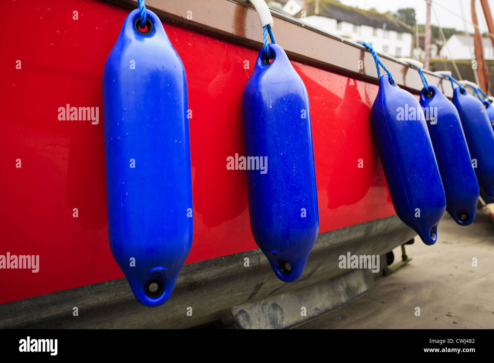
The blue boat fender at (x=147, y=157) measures 14.1 centimetres across.
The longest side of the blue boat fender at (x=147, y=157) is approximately 49.7 centimetres.
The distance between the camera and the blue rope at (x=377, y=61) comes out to 123.4 centimetres.
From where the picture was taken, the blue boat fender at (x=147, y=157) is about 72.1 centimetres away.
